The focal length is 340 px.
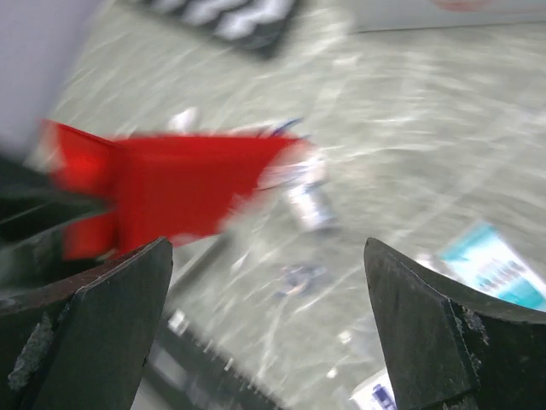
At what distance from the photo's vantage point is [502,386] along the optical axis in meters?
0.060

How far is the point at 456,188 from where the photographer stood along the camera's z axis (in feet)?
1.199

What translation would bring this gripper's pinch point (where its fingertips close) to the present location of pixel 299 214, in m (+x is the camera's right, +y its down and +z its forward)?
(0.032, -0.004, 0.281)

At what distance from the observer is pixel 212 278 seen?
0.468 m

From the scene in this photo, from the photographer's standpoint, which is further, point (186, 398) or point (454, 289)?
point (186, 398)

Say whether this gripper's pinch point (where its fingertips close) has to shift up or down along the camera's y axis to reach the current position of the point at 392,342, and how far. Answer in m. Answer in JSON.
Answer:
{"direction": "down", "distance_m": 0.028}

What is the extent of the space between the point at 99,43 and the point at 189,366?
0.580 meters

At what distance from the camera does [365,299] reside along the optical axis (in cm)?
38.9

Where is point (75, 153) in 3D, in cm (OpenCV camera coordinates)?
(-9.3, -2.3, 15.3)

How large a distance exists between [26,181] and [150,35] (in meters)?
0.448

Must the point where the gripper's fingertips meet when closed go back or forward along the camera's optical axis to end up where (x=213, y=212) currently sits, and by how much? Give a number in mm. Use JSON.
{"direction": "forward", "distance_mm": 51}

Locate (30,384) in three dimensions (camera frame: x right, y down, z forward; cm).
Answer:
(-5.1, 3.7, 6.8)

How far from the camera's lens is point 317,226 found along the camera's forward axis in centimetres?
41.9

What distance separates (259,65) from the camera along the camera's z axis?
0.477 m

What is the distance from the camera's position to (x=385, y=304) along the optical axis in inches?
4.67

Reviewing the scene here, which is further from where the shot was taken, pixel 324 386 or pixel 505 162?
pixel 324 386

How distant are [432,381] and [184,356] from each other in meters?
0.457

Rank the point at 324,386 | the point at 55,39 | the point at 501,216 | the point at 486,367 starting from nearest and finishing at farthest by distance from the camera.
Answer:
the point at 486,367
the point at 501,216
the point at 324,386
the point at 55,39

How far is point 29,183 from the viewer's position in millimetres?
213

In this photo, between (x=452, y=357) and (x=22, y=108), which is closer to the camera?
(x=452, y=357)

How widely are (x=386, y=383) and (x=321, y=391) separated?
0.281 feet

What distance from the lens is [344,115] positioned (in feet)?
1.384

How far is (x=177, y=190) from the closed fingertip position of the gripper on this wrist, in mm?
61

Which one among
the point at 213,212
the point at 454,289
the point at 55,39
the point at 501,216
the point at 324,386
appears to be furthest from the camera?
the point at 55,39

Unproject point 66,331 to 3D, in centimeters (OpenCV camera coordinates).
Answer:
(-4.9, 3.0, 7.6)

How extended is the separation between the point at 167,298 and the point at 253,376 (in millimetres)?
168

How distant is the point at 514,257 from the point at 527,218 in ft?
0.139
